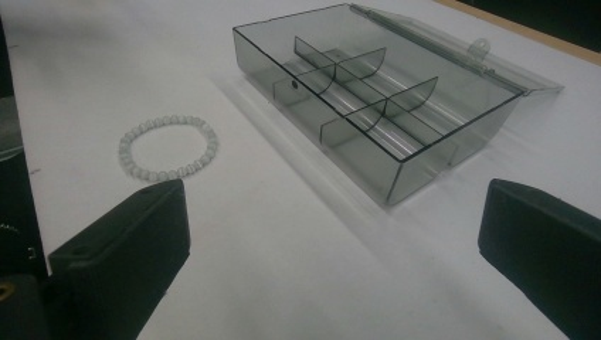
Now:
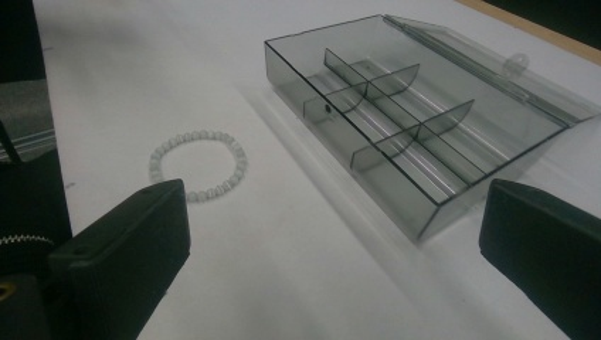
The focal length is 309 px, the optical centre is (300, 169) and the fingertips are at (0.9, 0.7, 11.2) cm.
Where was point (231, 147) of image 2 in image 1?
[202, 130]
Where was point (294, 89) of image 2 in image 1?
[266, 76]
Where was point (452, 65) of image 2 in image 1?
[416, 46]
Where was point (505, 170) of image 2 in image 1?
[462, 132]
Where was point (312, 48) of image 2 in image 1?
[281, 36]
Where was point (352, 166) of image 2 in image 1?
[321, 141]
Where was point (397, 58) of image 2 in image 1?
[366, 47]
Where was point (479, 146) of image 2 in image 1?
[447, 121]
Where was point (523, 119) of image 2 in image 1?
[483, 92]
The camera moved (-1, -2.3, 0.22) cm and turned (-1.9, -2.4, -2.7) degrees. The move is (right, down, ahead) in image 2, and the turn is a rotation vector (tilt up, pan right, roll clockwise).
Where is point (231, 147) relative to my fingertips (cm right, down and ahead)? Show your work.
In image 1: (202, 130)
Lens distortion: small
With the camera's turn undone = (202, 130) rotated by (1.9, 2.4, 2.7) degrees = (218, 116)
Shift in y = 116 − 147 = -31 px
Pixels from centre = 116 − 169 = -53 px
Depth = (focal length × move down − pixels from centre × move ahead) / shift = (309 × (-2.3) − (-53) × 0.22) / (-31) = (-710.7 − (-11.66)) / (-31) = -699.04 / (-31) = 22.5 cm
Right of the camera = (x − centre x) × depth / focal length = (231 − 300) × 22.5 / 309 = -5.0 cm
Down from the camera = (y − centre y) × depth / focal length = (147 − 169) × 22.5 / 309 = -1.6 cm
Offset = (right, down, depth) − fingertips = (-5.0, -1.6, 22.5) − (0.9, 0.7, 11.2) = (-5.9, -2.3, 11.3) cm
Between the fingers? no
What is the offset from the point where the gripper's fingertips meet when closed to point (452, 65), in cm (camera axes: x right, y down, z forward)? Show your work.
In image 1: (416, 46)
Lens distortion: small
With the camera's turn undone = (416, 46) rotated by (1.9, 2.4, 2.7) degrees = (439, 38)
Shift in y = 38 − 65 = -27 px
Pixels from centre = 38 − 169 = -131 px
Depth = (focal length × move down − pixels from centre × move ahead) / shift = (309 × (-2.3) − (-131) × 0.22) / (-27) = (-710.7 − (-28.82)) / (-27) = -681.88 / (-27) = 25.3 cm
Right of the camera ≈ 12.6 cm
Down from the camera ≈ -8.6 cm
Offset = (right, down, depth) − fingertips = (12.6, -8.6, 25.3) − (0.9, 0.7, 11.2) = (11.7, -9.3, 14.1) cm
Between the fingers? no
